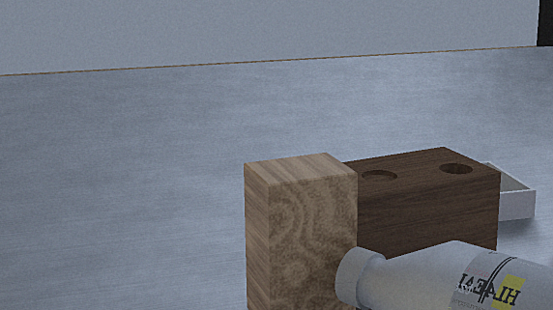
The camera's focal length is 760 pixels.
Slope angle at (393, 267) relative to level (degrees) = 40
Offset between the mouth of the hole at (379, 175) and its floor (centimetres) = 0.3
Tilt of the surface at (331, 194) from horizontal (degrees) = 90
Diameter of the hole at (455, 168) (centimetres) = 2.2
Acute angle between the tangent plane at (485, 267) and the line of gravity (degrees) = 76
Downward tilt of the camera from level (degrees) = 18
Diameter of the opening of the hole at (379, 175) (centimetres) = 2.3
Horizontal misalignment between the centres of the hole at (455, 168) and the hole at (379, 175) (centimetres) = 5.2
